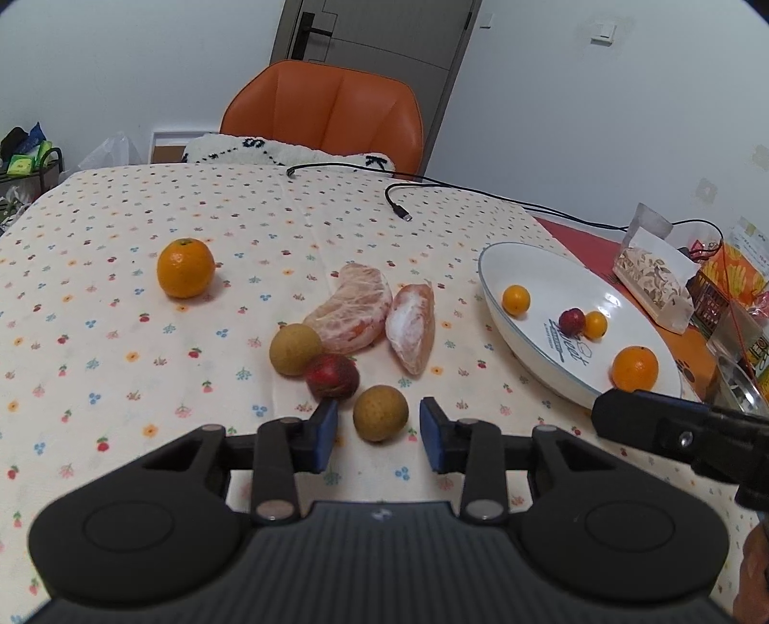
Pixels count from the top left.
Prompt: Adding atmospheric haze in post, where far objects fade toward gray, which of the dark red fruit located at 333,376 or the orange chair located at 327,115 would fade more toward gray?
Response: the orange chair

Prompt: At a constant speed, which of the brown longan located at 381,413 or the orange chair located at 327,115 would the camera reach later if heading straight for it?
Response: the orange chair

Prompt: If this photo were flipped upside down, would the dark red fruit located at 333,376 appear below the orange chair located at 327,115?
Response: no

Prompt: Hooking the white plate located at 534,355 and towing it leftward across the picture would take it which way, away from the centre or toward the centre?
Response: toward the centre

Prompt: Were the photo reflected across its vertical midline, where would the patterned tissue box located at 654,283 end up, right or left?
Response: left

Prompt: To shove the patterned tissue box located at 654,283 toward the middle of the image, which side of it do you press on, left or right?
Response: right

